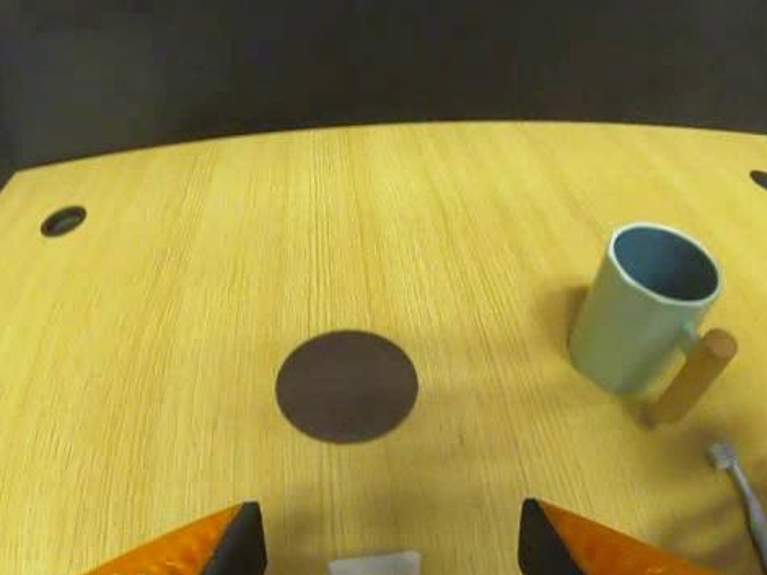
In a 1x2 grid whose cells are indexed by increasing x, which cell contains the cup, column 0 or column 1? Column 1
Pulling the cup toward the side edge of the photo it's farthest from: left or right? Left
